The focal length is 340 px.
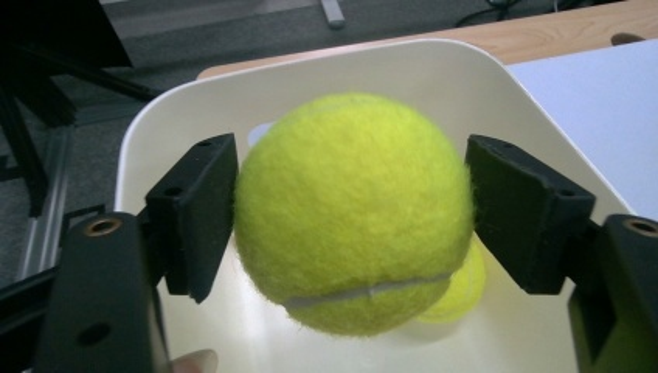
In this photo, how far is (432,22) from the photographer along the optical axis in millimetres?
1529

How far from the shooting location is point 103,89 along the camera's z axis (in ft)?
4.374

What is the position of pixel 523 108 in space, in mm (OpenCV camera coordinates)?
(92, -37, 157)

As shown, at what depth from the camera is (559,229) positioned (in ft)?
0.245

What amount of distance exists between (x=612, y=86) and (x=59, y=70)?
1.430m

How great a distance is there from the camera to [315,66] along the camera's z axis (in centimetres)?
16.9

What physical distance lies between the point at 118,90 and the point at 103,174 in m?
0.313

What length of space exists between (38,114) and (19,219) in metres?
0.383

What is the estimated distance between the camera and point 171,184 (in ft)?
0.256

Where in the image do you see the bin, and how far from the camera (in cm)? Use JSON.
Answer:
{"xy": [466, 86], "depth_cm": 18.3}

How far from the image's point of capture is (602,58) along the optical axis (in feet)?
1.277

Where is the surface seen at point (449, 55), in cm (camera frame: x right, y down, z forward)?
(6.4, -7.0, 17.8)

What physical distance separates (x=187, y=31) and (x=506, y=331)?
1637 mm

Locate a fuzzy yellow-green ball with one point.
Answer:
[353,213]

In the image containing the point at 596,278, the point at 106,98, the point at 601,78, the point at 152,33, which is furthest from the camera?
the point at 152,33

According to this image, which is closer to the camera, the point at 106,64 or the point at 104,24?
the point at 104,24

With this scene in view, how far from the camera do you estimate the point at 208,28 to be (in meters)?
1.475

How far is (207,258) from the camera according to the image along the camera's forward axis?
0.082m

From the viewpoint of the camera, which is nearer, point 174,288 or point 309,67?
point 174,288
